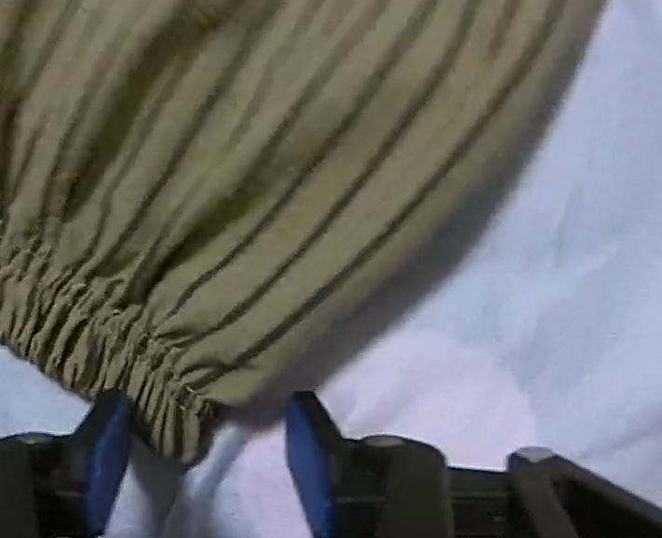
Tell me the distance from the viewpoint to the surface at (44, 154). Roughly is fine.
7in

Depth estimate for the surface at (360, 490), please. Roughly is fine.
4in

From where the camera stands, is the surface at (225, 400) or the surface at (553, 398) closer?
the surface at (225, 400)

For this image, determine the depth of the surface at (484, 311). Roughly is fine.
7in

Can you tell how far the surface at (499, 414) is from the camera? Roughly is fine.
6in

